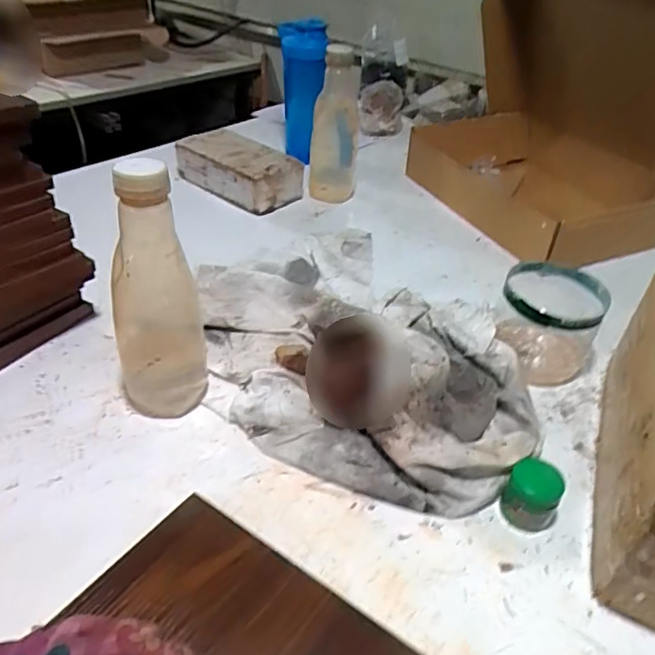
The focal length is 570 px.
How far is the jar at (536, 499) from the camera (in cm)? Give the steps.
Opposite edges: (546, 460), (520, 529)
Actual span ≈ 5.8 cm
Span in the image = √((546 - 520)² + (529 - 460)²) = 74 px
Distance from the camera = focal length × actual span / span in the image = 570 × 5.8 / 74 = 44.7 cm
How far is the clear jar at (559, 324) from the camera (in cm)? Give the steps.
Opposite edges: (550, 262), (550, 386)
Actual span ≈ 12.9 cm
Span in the image = 386 - 262 = 124 px
Distance from the camera = focal length × actual span / span in the image = 570 × 12.9 / 124 = 59.3 cm
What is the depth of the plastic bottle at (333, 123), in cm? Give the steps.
Opposite edges: (340, 43), (330, 203)
Actual span ≈ 23.1 cm
Span in the image = √((340 - 330)² + (203 - 43)²) = 160 px
Distance from the camera = focal length × actual span / span in the image = 570 × 23.1 / 160 = 82.3 cm
